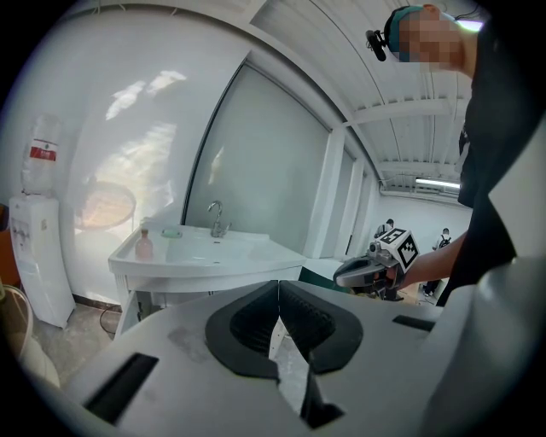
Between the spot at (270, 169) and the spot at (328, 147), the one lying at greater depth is the spot at (328, 147).
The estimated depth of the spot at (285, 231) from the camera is 152 centimeters.
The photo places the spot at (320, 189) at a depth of 176 centimeters.
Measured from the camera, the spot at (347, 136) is 175 centimeters away.
